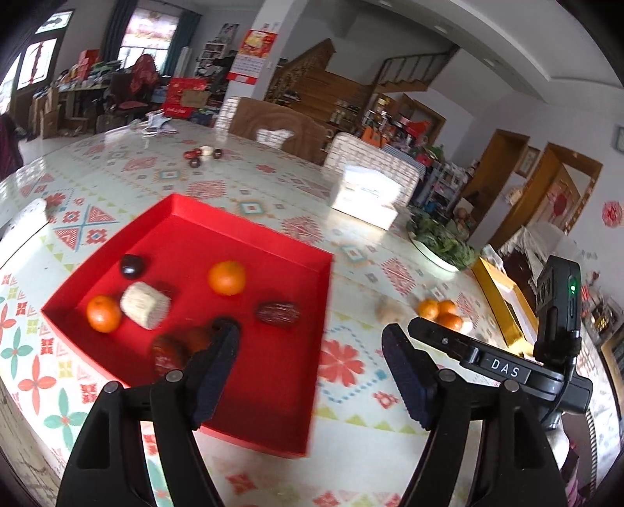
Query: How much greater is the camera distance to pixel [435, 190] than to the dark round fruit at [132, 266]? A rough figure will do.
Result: approximately 340 cm
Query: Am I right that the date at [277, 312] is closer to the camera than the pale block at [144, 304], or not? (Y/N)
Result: N
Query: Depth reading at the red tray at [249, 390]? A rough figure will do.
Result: approximately 17 cm
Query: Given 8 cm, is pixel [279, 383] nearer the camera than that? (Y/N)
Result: N
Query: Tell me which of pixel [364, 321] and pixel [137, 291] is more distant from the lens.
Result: pixel [364, 321]
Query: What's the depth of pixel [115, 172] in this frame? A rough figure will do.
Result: approximately 32 cm
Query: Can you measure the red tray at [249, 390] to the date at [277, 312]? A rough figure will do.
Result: approximately 8 cm
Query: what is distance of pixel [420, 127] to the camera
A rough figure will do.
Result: approximately 259 cm
